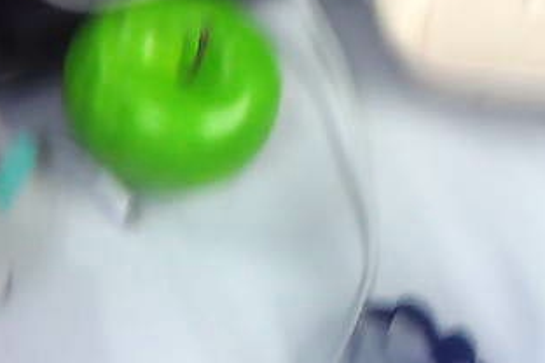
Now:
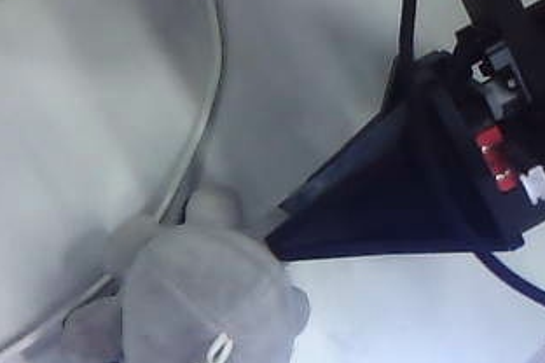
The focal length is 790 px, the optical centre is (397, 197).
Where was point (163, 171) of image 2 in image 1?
[317, 349]
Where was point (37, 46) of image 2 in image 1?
[224, 238]
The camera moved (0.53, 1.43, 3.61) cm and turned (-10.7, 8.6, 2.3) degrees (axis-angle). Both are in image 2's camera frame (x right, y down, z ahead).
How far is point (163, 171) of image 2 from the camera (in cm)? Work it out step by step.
In image 1: (317, 349)
Lens distortion: small
Without the rotation = (317, 349) rotated by (10.7, -8.6, -2.3) degrees = (200, 207)
Parallax in x = 200 - 163 = 37 px
Pixels from centre = 200 - 397 = -197 px
Depth = (focal length * move right - pixels from centre * move ahead) / parallax = (790 * 0.53 - (-197) * 3.61) / 37 = (418.7 - (-711.17)) / 37 = 1129.87 / 37 = 30.5 cm
